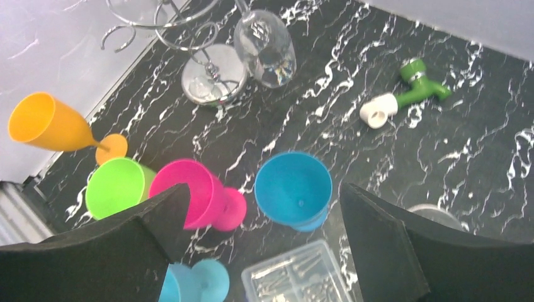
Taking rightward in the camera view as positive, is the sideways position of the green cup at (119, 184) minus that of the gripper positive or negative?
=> Negative
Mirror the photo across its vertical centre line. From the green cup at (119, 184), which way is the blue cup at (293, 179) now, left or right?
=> Left
